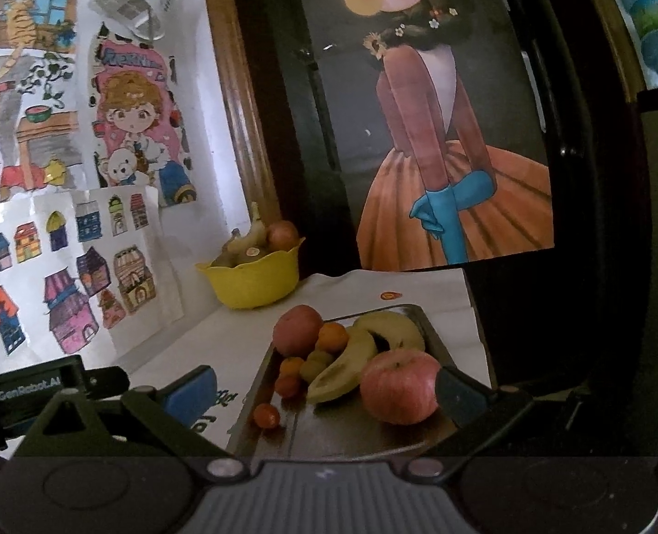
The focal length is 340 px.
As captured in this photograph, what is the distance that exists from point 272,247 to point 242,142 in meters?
0.276

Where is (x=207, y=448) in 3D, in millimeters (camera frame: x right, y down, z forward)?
(-25, 36, 59)

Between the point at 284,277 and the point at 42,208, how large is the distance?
437mm

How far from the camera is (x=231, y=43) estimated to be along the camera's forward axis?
2.163ft

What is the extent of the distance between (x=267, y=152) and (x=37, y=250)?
1.729 feet

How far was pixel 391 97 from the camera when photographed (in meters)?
0.845

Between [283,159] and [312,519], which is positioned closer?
[312,519]

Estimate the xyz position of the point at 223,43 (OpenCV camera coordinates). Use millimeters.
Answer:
(-248, -537, 661)

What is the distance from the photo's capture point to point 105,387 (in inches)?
5.91

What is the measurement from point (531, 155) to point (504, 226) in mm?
230

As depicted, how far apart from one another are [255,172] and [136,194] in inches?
11.13

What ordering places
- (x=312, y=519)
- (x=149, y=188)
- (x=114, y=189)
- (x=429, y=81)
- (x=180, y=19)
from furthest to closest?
1. (x=429, y=81)
2. (x=180, y=19)
3. (x=149, y=188)
4. (x=114, y=189)
5. (x=312, y=519)

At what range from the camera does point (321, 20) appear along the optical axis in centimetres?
80.7

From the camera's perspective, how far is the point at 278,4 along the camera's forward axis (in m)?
0.804

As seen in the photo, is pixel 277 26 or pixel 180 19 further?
pixel 277 26

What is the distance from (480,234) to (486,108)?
364 millimetres

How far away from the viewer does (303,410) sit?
0.305m

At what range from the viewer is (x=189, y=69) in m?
0.679

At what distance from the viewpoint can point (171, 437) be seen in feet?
0.201

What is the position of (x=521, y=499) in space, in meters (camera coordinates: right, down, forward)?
(0.032, 0.037, 0.039)

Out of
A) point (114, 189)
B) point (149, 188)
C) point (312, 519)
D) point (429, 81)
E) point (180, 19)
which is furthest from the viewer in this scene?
point (429, 81)

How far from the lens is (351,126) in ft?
2.901

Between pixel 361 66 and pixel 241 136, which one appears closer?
pixel 241 136
